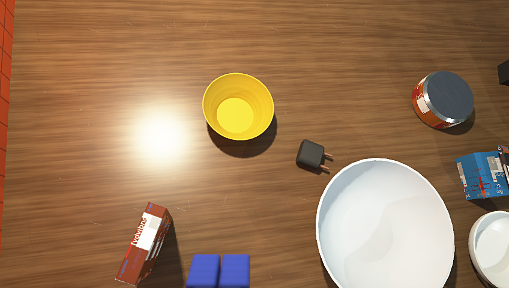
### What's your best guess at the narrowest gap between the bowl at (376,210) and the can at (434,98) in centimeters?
11

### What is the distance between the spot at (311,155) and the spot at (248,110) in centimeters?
11

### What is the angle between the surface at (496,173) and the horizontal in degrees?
0

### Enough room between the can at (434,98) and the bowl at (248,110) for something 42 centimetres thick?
No.

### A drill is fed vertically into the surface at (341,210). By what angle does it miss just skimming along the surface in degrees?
80

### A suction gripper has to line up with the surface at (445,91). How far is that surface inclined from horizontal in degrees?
0

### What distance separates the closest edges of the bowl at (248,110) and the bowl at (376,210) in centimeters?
10

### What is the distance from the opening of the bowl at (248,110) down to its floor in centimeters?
3

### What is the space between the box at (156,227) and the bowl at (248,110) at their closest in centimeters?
11

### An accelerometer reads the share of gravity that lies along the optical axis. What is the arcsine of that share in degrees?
71

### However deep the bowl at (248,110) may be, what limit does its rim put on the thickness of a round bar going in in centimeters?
9

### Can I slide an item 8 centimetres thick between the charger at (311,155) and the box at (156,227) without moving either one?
Yes.

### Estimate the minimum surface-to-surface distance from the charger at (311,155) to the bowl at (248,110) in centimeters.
6

